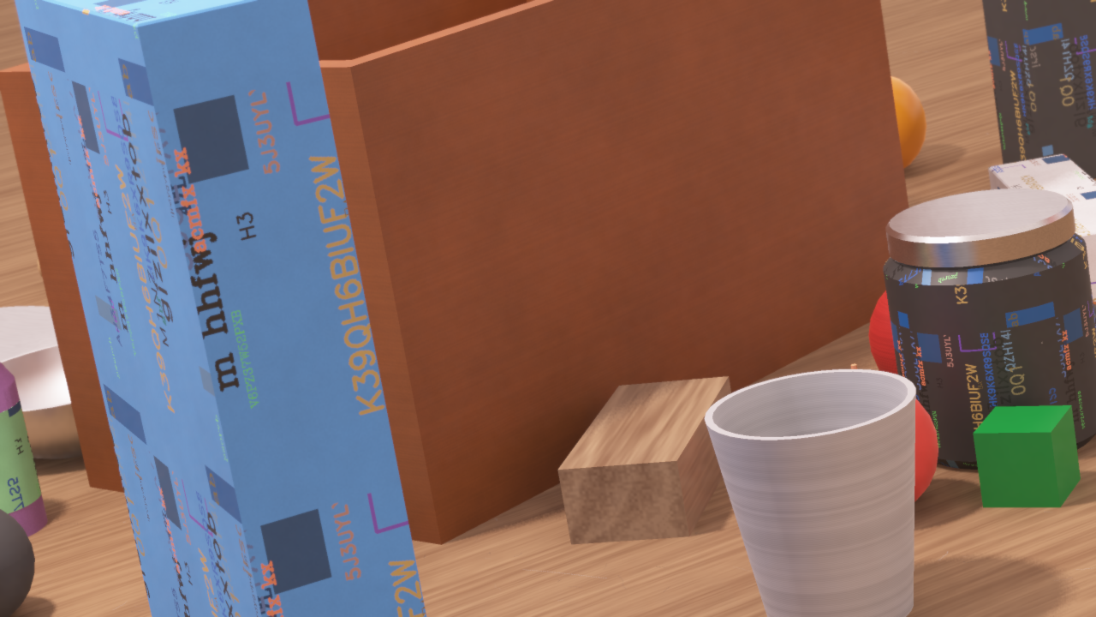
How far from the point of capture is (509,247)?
1.201 metres

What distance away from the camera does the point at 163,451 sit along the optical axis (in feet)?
3.017

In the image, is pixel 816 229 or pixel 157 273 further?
pixel 816 229

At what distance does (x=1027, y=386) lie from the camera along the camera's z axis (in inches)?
44.65

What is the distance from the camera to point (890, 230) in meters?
1.158

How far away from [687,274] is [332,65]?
243 millimetres

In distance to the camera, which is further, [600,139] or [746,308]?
[746,308]

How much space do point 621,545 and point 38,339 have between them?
622mm

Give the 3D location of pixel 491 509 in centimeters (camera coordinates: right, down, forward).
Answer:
(-2.6, 9.2, 120.1)

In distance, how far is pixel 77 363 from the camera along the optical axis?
1.330 meters

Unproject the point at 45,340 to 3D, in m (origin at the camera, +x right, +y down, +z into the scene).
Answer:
(-0.313, 0.020, 1.634)

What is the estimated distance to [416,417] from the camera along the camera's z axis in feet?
3.819

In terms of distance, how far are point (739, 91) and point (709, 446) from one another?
0.712ft

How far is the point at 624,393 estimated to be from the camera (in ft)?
4.049

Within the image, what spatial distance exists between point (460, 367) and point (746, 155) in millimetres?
223

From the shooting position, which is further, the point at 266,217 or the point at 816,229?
the point at 816,229

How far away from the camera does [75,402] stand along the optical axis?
4.403ft
